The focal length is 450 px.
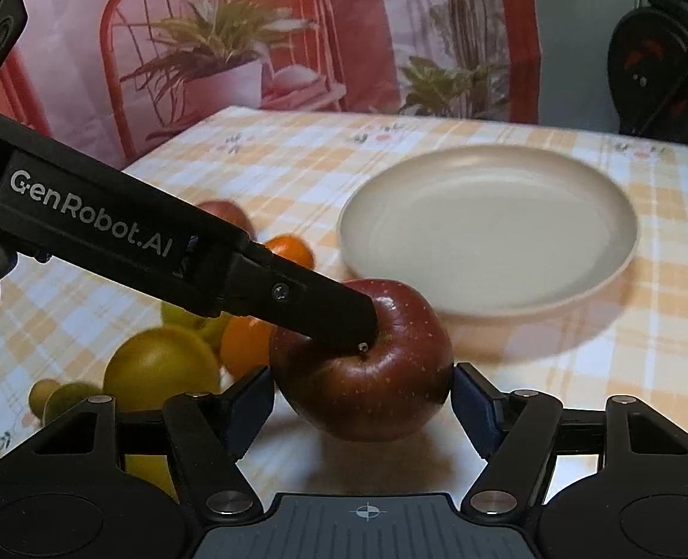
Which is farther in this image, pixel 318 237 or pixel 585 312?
pixel 318 237

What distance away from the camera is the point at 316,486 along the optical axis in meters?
0.183

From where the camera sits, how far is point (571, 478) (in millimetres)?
147

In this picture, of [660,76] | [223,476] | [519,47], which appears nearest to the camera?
[223,476]

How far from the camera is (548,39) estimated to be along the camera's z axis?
3.773 ft

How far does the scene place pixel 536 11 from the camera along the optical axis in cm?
82.5

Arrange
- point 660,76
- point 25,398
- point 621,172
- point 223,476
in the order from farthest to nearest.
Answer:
1. point 660,76
2. point 621,172
3. point 25,398
4. point 223,476

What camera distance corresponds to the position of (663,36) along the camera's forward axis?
856mm

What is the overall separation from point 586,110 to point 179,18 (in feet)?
4.413

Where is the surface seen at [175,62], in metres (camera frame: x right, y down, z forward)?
(-0.288, -0.362, 0.653)

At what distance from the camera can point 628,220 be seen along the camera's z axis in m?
0.239

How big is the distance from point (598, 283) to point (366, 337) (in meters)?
0.156

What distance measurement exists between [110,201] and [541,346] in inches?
8.15

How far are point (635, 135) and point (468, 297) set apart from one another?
52.00 inches

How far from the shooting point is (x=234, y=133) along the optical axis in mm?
581

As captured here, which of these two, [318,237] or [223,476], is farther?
[318,237]

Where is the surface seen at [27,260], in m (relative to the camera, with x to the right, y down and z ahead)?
(-0.374, -0.020, 0.432)

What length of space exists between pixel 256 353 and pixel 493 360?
0.390 ft

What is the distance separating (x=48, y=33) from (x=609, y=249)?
80.3 cm

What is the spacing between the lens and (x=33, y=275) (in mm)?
399

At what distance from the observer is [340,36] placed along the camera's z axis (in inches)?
29.14

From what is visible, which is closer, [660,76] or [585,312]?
[585,312]

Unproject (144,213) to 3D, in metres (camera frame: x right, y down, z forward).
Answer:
(-0.037, -0.012, 0.076)
